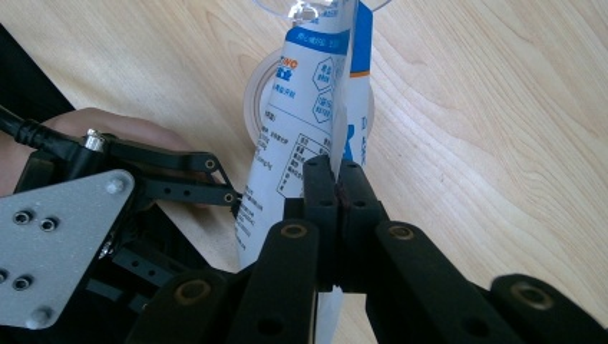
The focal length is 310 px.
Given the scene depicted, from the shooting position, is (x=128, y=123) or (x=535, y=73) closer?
(x=128, y=123)

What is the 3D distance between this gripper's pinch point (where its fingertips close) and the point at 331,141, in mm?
25

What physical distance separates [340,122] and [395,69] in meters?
0.193

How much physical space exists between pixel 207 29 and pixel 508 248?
0.344m

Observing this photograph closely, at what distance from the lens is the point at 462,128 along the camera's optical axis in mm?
289

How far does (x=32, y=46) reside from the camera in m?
0.258

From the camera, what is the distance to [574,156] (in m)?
0.299

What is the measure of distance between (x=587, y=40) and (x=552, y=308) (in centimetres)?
36.3

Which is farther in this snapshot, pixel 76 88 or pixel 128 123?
pixel 76 88

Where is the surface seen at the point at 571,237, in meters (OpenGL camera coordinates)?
(0.262, -0.064, -0.303)

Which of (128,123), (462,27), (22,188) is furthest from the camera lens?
(462,27)

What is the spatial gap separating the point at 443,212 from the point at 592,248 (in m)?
0.158

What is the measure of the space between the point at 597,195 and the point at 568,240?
2.03 inches

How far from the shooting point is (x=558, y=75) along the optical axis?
0.965ft

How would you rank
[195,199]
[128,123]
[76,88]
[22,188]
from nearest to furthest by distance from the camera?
[22,188] < [195,199] < [128,123] < [76,88]

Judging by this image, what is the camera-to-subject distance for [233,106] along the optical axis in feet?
0.893

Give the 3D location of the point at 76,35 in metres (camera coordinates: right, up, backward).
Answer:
(-0.190, 0.115, -0.259)

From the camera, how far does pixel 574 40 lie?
294mm

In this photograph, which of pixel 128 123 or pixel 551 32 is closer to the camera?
pixel 128 123

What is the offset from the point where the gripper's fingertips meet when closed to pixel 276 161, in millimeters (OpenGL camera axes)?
(-21, 11, -31)

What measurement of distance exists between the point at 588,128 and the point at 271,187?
332 millimetres

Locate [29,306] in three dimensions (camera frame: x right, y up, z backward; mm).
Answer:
(-99, -48, -112)

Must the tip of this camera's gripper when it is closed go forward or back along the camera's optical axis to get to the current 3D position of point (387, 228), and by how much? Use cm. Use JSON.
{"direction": "back", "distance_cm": 3.7}

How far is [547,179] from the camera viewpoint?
298mm

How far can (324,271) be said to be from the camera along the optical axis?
0.273 feet

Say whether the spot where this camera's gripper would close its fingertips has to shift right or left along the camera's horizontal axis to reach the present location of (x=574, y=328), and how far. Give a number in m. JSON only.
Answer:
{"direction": "right", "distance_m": 0.034}

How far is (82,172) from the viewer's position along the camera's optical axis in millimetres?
135
